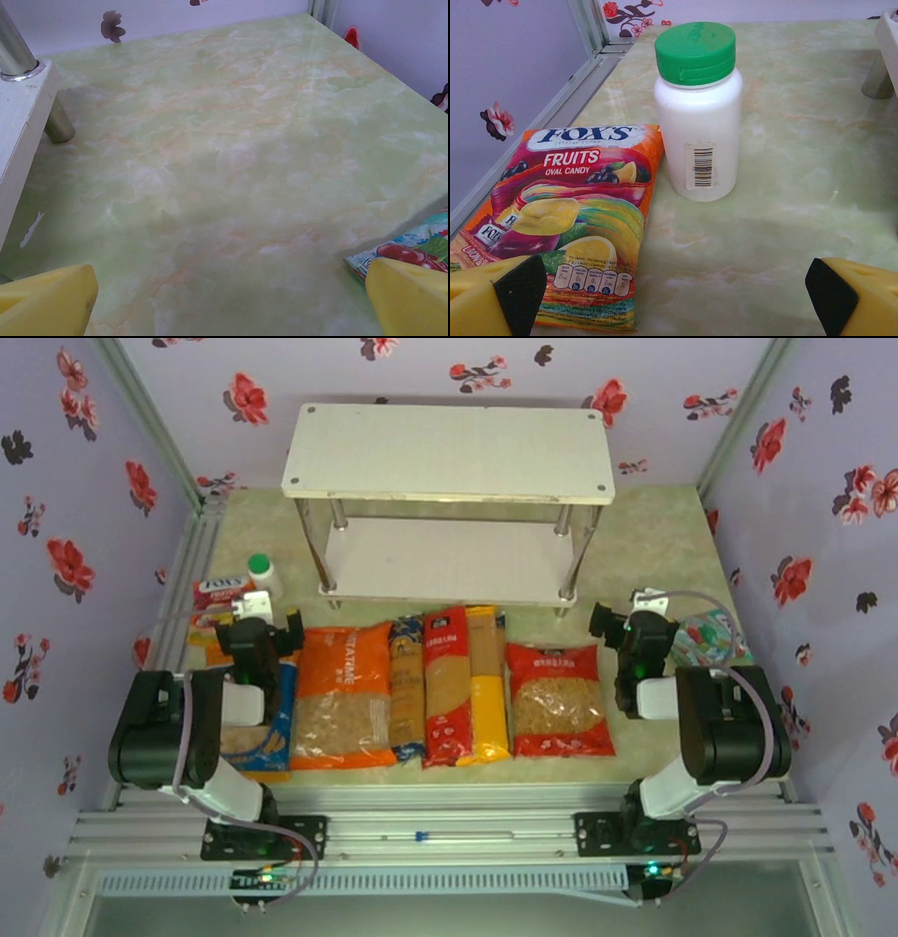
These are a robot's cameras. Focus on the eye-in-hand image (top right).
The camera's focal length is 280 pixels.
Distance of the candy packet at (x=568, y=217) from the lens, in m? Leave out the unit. 0.165
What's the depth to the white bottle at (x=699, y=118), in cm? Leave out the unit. 14.1
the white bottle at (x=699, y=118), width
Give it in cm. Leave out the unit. 4.5
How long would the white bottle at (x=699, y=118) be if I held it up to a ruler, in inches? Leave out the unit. 4.3
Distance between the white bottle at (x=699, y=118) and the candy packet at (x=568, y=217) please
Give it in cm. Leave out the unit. 9.7
